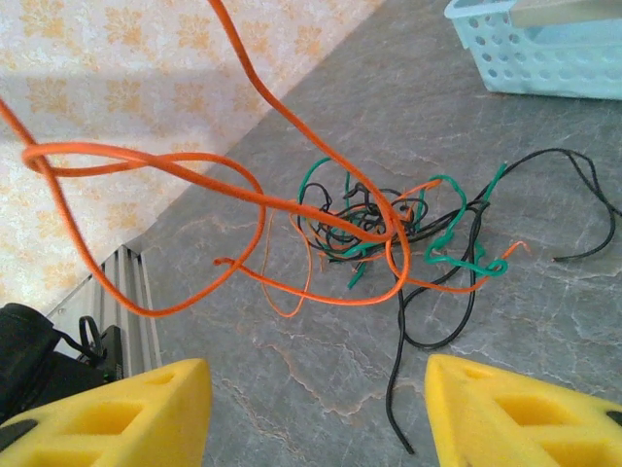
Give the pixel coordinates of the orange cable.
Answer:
(117, 154)

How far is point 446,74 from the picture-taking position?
39.3cm

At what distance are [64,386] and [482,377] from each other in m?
0.381

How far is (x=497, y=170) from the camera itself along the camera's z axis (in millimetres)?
276

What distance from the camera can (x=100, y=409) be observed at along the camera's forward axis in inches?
2.81

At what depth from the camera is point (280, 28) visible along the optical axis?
0.614m

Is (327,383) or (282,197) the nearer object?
(327,383)

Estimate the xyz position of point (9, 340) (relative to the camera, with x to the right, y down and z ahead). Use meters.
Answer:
(-0.246, 0.088, 0.303)

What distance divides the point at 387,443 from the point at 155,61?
22.62 inches

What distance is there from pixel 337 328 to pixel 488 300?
10.3 centimetres

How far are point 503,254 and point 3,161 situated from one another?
0.629 m

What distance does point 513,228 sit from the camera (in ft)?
0.785

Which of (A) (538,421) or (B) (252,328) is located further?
(B) (252,328)

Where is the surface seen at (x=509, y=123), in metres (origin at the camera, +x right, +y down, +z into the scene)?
(0.154, -0.085, 0.298)

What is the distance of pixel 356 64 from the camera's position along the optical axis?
54.4 centimetres

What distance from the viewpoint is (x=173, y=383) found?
3.04 inches

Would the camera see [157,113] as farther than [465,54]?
Yes

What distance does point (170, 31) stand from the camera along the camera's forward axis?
549 mm
